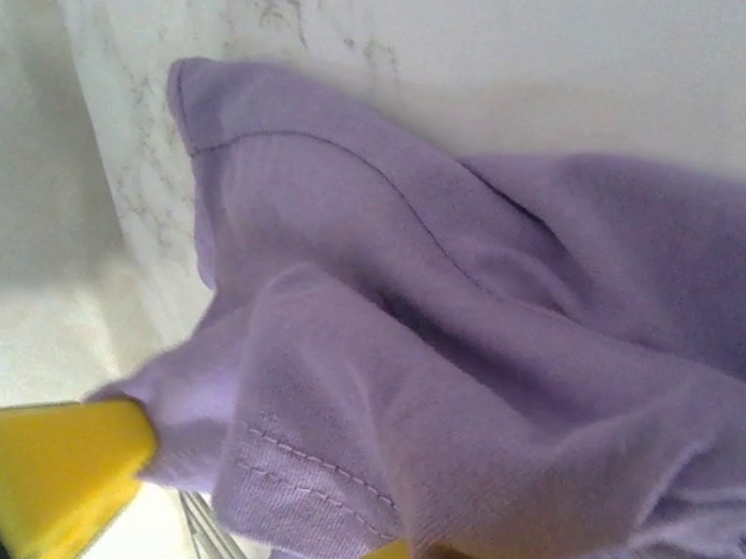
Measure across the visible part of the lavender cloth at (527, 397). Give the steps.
Actual span ~ 6.3 cm
Endpoints: (487, 558), (588, 156)
Apparent span = sqrt((588 - 487)**2 + (558 - 156)**2) = 414 px
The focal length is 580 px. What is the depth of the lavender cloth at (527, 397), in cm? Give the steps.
Depth = focal length * actual span / apparent span = 580 * 6.3 / 414 = 8.8 cm
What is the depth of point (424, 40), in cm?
11.1
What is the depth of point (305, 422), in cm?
11.2
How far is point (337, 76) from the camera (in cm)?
13.7
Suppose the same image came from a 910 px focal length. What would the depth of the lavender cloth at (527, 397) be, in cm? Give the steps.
Depth = focal length * actual span / apparent span = 910 * 6.3 / 414 = 13.8 cm
